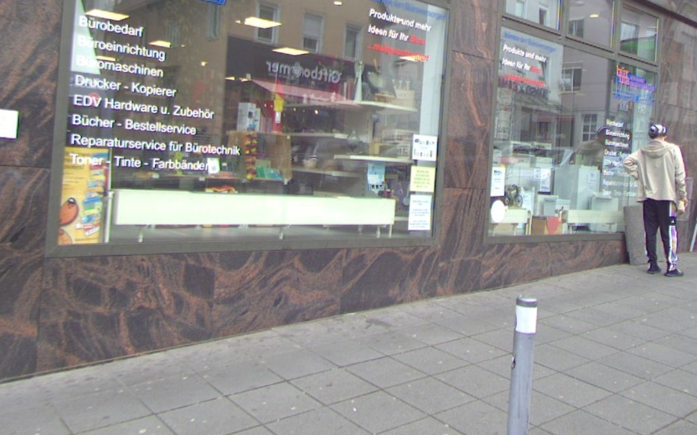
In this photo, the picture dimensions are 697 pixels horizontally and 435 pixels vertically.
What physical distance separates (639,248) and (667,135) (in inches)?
53.8

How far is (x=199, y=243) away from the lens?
448 cm

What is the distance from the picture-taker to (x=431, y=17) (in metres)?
6.10

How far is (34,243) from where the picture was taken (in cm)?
391

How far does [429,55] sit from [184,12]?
2.79m

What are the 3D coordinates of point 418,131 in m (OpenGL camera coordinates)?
(0.62, 0.73, -5.78)

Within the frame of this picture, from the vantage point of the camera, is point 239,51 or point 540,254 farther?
point 239,51

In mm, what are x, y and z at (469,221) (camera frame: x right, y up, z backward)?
(1125, -32, -6147)

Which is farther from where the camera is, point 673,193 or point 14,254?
point 673,193

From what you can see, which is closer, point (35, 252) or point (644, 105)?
point (35, 252)

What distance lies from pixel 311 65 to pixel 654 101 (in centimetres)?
848

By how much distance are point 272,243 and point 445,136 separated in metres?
1.97

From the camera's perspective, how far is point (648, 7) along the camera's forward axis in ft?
26.3

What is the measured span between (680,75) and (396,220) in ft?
15.8

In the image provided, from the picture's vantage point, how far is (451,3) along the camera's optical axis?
5.81 meters

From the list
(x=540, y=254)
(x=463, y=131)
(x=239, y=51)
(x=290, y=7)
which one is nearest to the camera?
(x=463, y=131)

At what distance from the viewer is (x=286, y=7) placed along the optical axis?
9722 millimetres

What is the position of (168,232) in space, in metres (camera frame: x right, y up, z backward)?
(-1.30, -0.10, -4.90)

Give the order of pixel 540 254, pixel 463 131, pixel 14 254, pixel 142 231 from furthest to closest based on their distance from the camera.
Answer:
pixel 540 254 → pixel 463 131 → pixel 142 231 → pixel 14 254

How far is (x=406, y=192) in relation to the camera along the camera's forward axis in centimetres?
664

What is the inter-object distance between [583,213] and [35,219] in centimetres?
588

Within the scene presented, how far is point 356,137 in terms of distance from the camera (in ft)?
20.8

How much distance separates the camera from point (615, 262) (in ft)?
25.6
